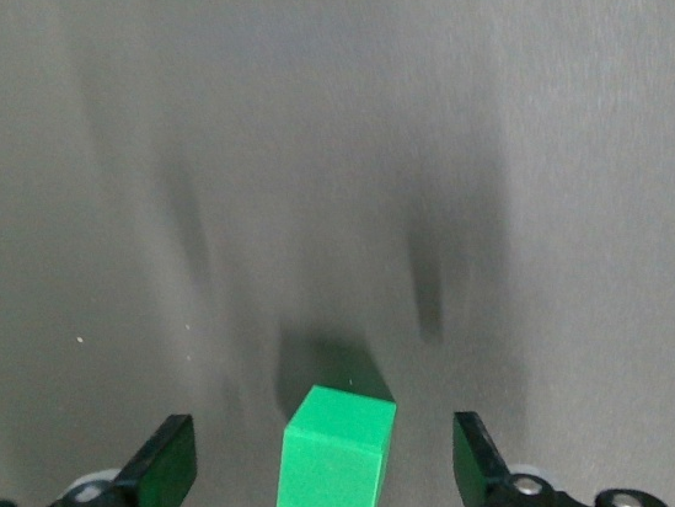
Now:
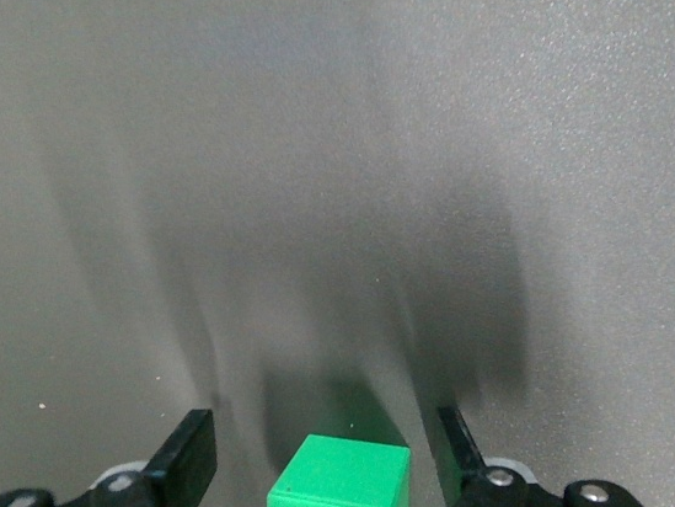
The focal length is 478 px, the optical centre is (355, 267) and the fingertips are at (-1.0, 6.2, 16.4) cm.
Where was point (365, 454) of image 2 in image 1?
[360, 406]
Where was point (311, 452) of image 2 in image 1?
[316, 398]
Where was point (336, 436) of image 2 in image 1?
[336, 388]
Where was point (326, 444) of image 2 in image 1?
[328, 393]
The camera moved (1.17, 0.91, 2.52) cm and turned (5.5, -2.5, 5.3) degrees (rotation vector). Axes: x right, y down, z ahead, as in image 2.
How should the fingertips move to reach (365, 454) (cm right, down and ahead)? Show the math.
Match in image 1: (360, 406)
Lens distortion: small
Without the rotation = (360, 406) rotated by (-5.5, 2.5, -5.3) degrees = (397, 456)
Shift in x = 397 - 365 = 32 px
Pixels from centre = 397 - 355 = 42 px
Depth = (focal length × move right - pixels from centre × move ahead) / shift = (478 × 1.17 - 42 × 2.52) / 32 = (559.26 - 105.84) / 32 = 453.42 / 32 = 14.2 cm
Right of the camera = (x - centre x) × depth / focal length = (365 - 355) × 14.2 / 478 = 0.3 cm
Down from the camera = (y - centre y) × depth / focal length = (454 - 267) × 14.2 / 478 = 5.6 cm
From the fingertips = (right, down, depth) - fingertips = (0.3, 5.6, 14.2) - (-1.0, 6.2, 16.4) = (1.3, -0.6, -2.2) cm
If I closed now, would that point be between the fingertips? yes
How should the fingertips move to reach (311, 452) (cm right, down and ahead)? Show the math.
Match in image 1: (316, 398)
Lens distortion: small
Without the rotation = (316, 398) rotated by (-5.5, 2.5, -5.3) degrees = (351, 451)
Shift in x = 351 - 311 = 40 px
Pixels from centre = 351 - 355 = -4 px
Depth = (focal length × move right - pixels from centre × move ahead) / shift = (478 × 1.17 - (-4) × 2.52) / 40 = (559.26 - (-10.08)) / 40 = 569.34 / 40 = 14.2 cm
Right of the camera = (x - centre x) × depth / focal length = (311 - 355) × 14.2 / 478 = -1.3 cm
Down from the camera = (y - centre y) × depth / focal length = (452 - 267) × 14.2 / 478 = 5.5 cm
From the fingertips = (right, down, depth) - fingertips = (-1.3, 5.5, 14.2) - (-1.0, 6.2, 16.4) = (-0.3, -0.7, -2.2) cm
If I closed now, would that point be between the fingertips? yes
